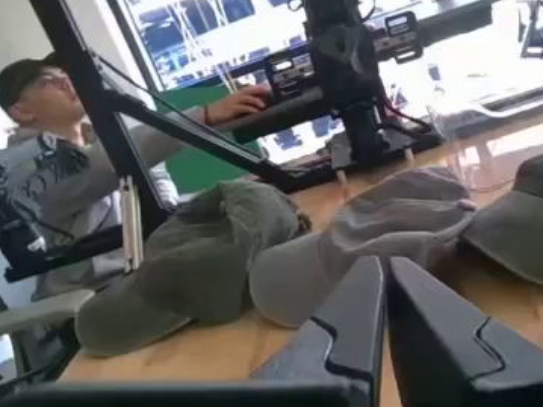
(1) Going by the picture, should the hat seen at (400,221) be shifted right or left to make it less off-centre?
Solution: left
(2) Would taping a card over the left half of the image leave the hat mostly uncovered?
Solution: yes
